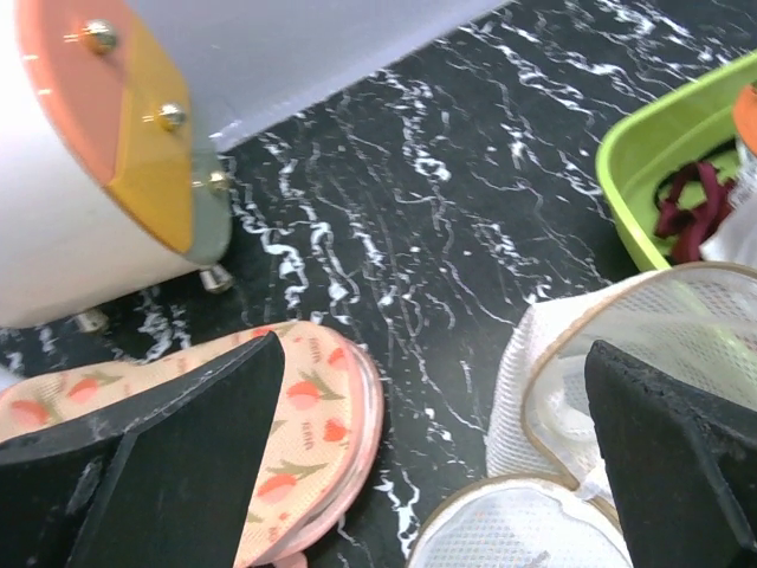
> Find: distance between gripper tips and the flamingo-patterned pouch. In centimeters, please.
24.6 cm
